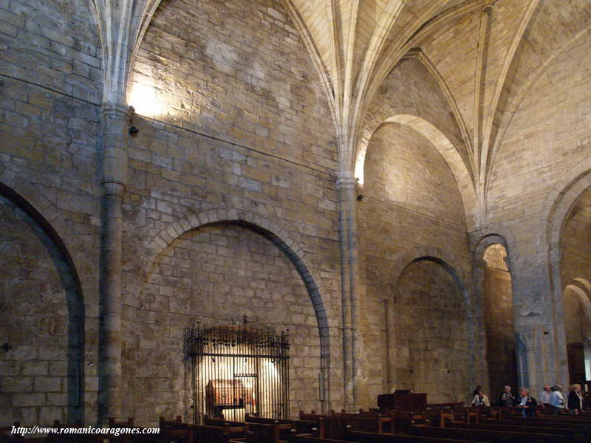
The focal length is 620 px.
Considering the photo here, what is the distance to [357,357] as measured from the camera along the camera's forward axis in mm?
13414

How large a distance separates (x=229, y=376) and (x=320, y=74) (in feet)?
23.9

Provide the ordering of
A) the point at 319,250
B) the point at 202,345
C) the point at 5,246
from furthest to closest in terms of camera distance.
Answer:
the point at 319,250 > the point at 202,345 > the point at 5,246

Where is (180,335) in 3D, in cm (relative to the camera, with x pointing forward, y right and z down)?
(1100, -202, 201)

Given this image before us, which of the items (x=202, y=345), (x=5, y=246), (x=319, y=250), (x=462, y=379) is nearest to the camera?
(x=5, y=246)

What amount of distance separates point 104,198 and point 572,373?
16483 mm

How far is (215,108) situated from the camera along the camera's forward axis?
1236cm

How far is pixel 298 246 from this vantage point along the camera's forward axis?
13.2 meters

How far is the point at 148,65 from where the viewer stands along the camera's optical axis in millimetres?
11469

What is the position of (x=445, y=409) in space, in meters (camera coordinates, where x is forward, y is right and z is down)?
(12.14, 2.92, 3.65)

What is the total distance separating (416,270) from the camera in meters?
16.7

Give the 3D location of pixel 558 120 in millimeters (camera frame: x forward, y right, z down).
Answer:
(16781, 7054, -2709)

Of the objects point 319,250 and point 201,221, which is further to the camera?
point 319,250

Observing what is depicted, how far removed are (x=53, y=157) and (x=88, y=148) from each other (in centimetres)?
63

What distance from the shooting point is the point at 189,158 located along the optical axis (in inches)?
459

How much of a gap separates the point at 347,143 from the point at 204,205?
14.7ft

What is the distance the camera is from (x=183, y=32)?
1225 cm

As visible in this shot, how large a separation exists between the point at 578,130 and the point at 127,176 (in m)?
11.8

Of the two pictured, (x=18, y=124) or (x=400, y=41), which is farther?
(x=400, y=41)

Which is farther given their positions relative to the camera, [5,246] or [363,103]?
[363,103]

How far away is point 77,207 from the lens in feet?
32.4

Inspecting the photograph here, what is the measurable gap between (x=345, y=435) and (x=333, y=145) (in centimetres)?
841

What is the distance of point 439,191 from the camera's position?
58.7 feet
